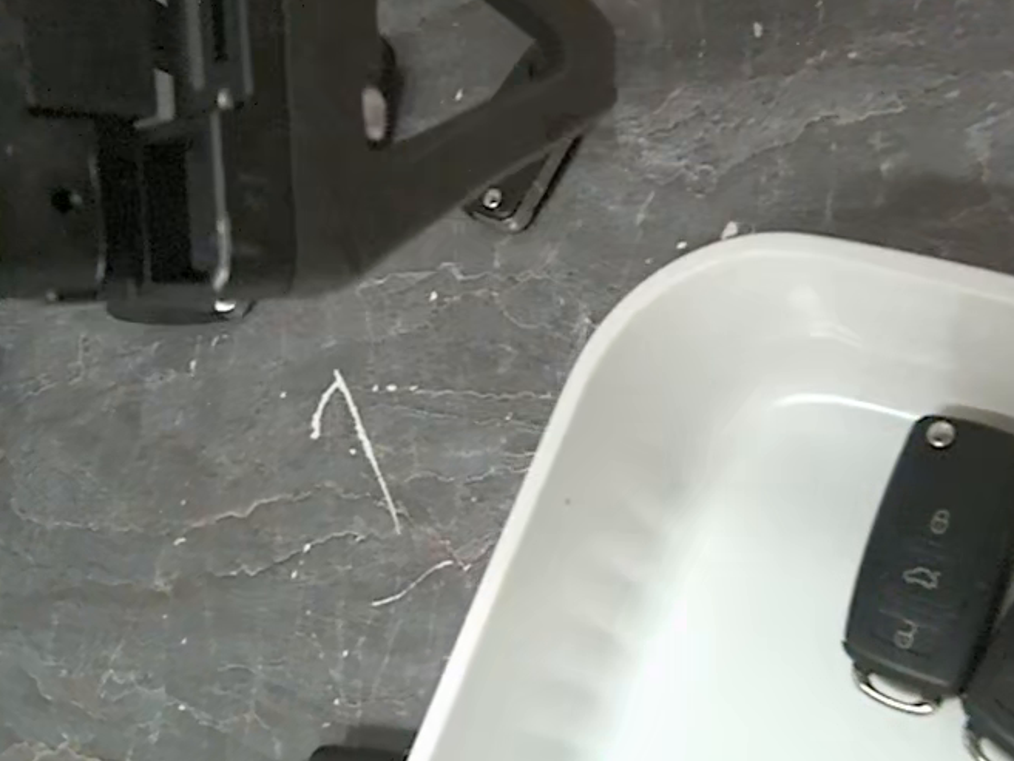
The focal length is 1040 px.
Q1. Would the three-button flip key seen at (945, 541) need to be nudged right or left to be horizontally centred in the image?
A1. left

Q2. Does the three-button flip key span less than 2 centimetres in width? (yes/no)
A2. No

